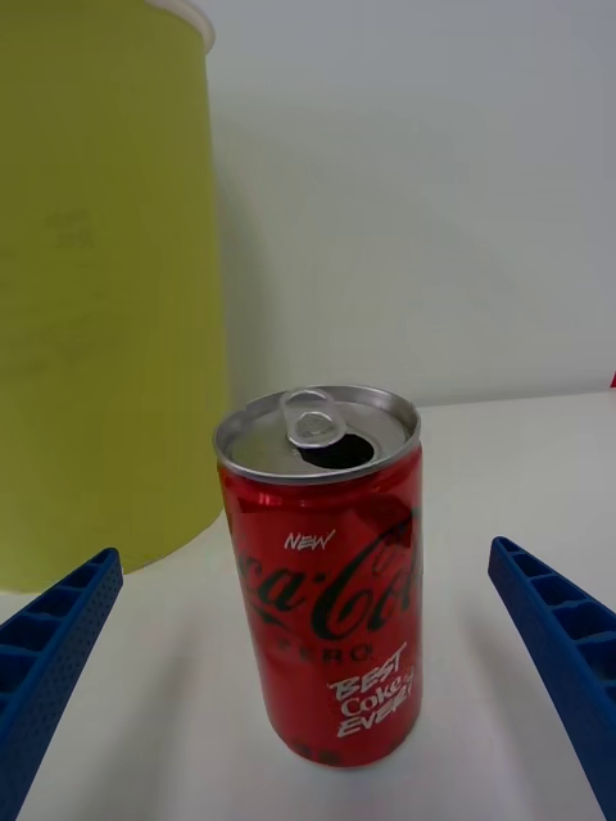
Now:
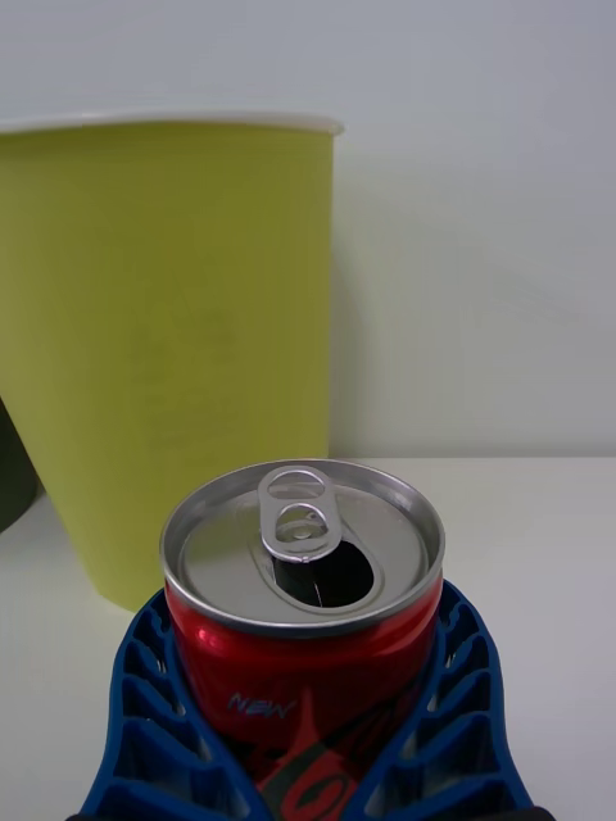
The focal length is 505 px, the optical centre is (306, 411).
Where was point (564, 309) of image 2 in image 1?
[461, 242]
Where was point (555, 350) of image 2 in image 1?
[456, 286]
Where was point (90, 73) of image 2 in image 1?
out of view
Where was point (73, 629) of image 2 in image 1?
out of view
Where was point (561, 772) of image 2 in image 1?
[474, 686]
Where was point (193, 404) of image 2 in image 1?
[35, 316]
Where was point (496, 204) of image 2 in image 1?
[384, 130]
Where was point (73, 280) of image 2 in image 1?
out of view
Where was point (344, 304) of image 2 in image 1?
[236, 246]
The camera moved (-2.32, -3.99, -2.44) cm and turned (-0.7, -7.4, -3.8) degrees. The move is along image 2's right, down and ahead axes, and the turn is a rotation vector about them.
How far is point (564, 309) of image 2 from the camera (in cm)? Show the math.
In image 1: (461, 242)
Lens distortion: small
Without the rotation = (461, 242) rotated by (0.7, 7.4, 3.8) degrees = (549, 240)
Disparity in y = 240 - 309 = -69 px
Pixels from centre = 240 - 411 = -171 px
Depth = (focal length × move down - pixels from centre × move ahead) / disparity = (505 × (-3.99) - (-171) × (-2.44)) / (-69) = (-2014.95 - 417.24) / (-69) = -2432.19 / (-69) = 35.2 cm
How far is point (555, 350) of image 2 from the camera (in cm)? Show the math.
In image 1: (456, 286)
Lens distortion: small
Without the rotation = (456, 286) rotated by (0.7, 7.4, 3.8) degrees = (540, 286)
Disparity in y = 286 - 350 = -64 px
Pixels from centre = 286 - 411 = -125 px
Depth = (focal length × move down - pixels from centre × move ahead) / disparity = (505 × (-3.99) - (-125) × (-2.44)) / (-64) = (-2014.95 - 305) / (-64) = -2319.95 / (-64) = 36.2 cm
